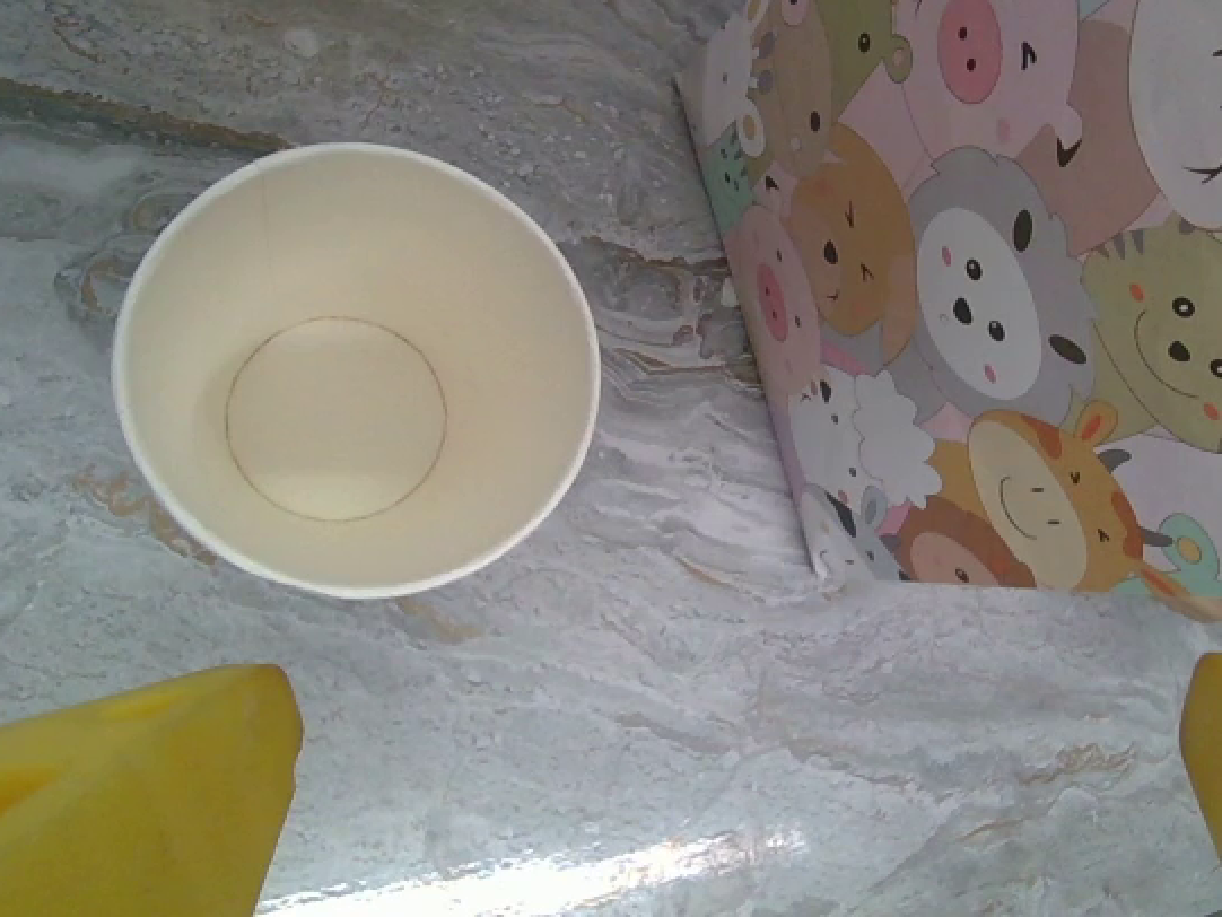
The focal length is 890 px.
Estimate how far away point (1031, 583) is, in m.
0.253
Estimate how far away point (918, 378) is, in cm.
26.7
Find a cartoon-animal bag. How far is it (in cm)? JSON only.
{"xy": [1065, 132], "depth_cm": 19.9}
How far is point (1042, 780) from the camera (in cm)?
39.3
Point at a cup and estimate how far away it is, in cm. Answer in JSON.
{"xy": [358, 364], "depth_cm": 26.6}
